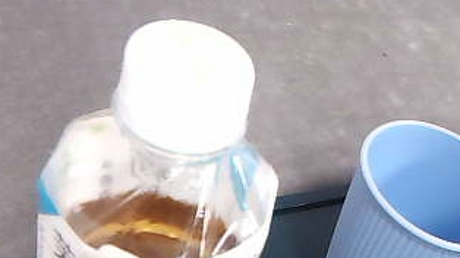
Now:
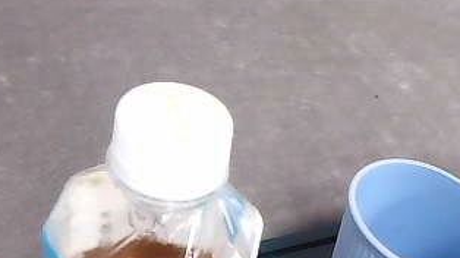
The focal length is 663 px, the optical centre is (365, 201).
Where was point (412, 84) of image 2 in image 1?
[421, 43]
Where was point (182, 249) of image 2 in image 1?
[193, 207]
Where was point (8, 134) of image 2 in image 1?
out of view
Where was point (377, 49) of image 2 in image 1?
[386, 5]
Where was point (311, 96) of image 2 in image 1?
[317, 50]
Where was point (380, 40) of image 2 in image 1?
out of view
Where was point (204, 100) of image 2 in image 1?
[223, 43]
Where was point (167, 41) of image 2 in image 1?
out of view
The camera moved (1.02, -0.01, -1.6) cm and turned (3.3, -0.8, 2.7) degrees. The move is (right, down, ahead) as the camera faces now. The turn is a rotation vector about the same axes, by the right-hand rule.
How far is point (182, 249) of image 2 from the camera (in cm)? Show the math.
Match in image 1: (193, 207)
Lens distortion: small
Corrected for the turn = (193, 207) rotated by (-3.3, 0.8, -2.7) degrees = (204, 253)
Parallax in x = 204 - 182 = 22 px
Pixels from centre = 204 - 365 = -161 px
Depth = (focal length * move right - pixels from centre * move ahead) / parallax = (663 * 1.02 - (-161) * (-1.6)) / 22 = (676.26 - 257.6) / 22 = 418.66 / 22 = 19.0 cm
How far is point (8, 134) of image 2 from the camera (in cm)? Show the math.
Match in image 1: out of view, so can't triangulate
Estimated depth ≈ 44.4 cm
